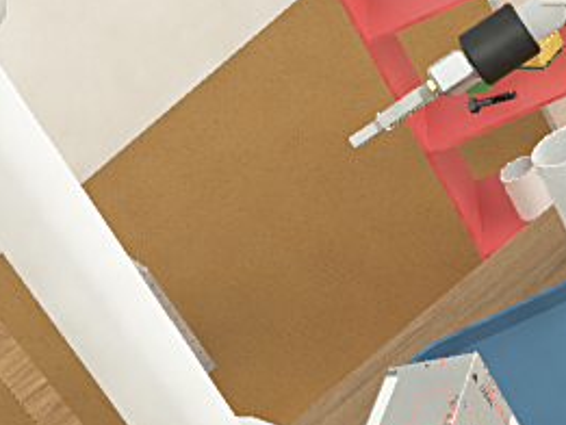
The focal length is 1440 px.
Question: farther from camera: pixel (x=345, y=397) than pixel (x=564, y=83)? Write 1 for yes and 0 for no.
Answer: 0

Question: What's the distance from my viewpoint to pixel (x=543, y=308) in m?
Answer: 1.34 m

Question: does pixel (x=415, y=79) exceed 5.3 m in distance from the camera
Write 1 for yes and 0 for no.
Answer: 0

